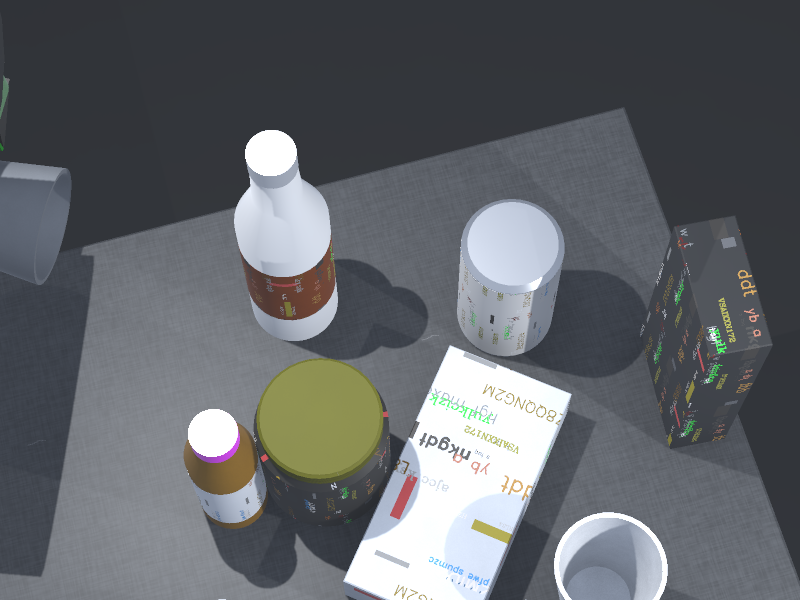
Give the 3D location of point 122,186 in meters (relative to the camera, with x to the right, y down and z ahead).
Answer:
(-0.324, -0.132, 2.134)

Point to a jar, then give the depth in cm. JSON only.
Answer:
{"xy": [323, 442], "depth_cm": 112.6}

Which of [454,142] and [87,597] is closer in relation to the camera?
[87,597]

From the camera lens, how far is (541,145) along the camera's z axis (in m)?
1.32

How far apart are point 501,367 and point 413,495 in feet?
0.35

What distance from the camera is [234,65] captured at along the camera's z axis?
2193 mm

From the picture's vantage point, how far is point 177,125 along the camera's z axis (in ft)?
7.10

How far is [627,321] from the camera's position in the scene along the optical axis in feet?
4.17

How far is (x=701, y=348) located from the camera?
1085 millimetres

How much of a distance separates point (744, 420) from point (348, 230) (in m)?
0.85

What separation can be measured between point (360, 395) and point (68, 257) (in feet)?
0.90

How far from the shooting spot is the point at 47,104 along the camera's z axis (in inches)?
85.62

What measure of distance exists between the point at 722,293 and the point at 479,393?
0.656 ft

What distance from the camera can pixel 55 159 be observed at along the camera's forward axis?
7.046ft

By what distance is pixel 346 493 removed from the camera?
3.767 ft

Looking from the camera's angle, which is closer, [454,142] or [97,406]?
[97,406]

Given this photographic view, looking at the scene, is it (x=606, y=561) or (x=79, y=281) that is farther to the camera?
(x=79, y=281)

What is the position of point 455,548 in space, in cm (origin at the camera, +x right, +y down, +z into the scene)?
(3.6, 15.9, 117.1)
